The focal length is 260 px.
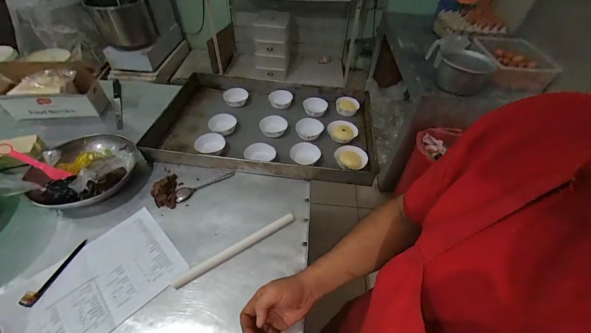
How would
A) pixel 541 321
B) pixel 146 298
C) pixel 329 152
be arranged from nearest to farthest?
pixel 541 321
pixel 146 298
pixel 329 152

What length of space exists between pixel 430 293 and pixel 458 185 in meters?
0.112

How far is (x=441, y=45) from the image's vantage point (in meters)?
1.317

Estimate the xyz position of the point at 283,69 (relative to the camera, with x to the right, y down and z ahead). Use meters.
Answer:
(-0.105, -0.881, 2.339)

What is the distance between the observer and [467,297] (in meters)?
0.214

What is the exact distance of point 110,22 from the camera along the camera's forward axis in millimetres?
1900

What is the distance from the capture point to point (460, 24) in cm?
147.8

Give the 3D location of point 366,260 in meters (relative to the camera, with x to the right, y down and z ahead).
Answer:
(0.125, 0.164, 0.448)

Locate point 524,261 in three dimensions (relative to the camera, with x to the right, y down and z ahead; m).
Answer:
(0.166, 0.069, 0.186)

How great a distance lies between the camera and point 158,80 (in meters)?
2.045

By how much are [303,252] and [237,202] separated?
20.9 centimetres

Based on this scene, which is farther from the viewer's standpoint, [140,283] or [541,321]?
[140,283]

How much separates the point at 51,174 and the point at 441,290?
865mm

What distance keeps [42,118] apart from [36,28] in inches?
60.73

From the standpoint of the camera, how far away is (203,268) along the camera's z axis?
53.1cm

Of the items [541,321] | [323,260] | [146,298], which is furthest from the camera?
[146,298]

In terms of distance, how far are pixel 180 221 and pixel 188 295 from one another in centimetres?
17.4

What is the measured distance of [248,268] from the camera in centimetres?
54.6

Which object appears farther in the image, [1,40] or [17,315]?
[1,40]

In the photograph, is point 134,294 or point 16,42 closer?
point 134,294

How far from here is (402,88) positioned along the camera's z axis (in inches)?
90.39

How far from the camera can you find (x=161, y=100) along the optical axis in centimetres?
94.8

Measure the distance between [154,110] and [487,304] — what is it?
1021mm
